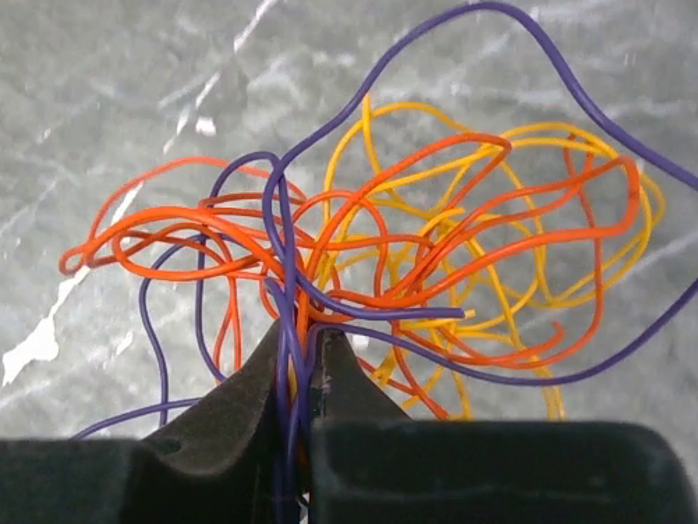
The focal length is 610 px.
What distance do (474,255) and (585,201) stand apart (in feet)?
0.16

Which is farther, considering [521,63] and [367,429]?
[521,63]

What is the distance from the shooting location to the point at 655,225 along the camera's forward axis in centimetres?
24.1

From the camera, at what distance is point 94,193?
0.26 m

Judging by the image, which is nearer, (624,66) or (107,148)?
(624,66)

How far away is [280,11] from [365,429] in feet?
0.81

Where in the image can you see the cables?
(431, 250)

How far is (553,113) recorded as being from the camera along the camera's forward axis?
242 mm

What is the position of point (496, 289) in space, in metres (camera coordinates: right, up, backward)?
(0.060, -0.011, -0.248)

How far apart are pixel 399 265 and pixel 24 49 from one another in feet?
0.62

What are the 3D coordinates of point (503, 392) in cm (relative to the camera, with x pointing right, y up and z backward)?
(6.4, -5.4, -25.1)

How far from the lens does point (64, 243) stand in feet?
0.88

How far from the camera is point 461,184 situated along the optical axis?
24.7 centimetres

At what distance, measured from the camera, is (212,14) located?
0.830 feet

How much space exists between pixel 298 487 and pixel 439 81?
0.626 feet

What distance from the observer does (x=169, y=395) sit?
267 millimetres

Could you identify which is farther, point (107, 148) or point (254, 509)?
point (107, 148)

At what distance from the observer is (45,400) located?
273mm
